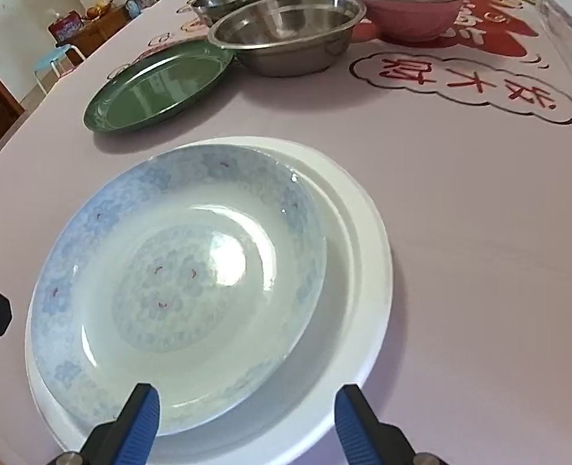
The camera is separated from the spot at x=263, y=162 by 8.4 inches.
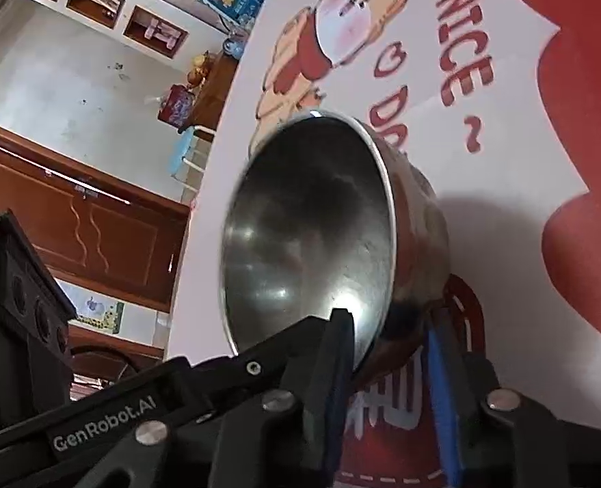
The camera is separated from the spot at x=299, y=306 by 7.4 inches.
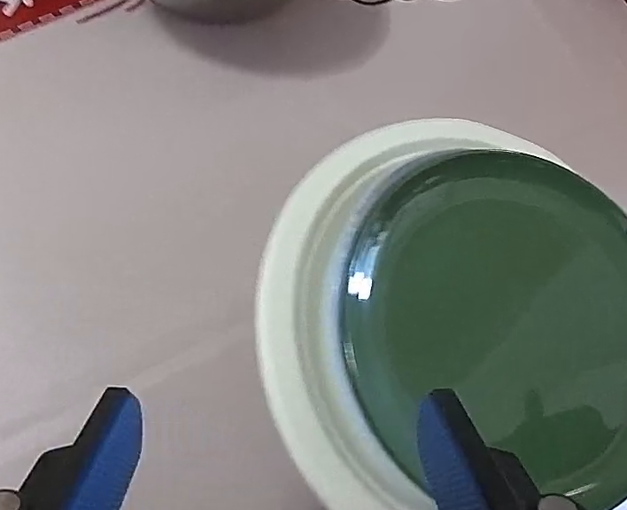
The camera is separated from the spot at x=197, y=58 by 11.3 inches.
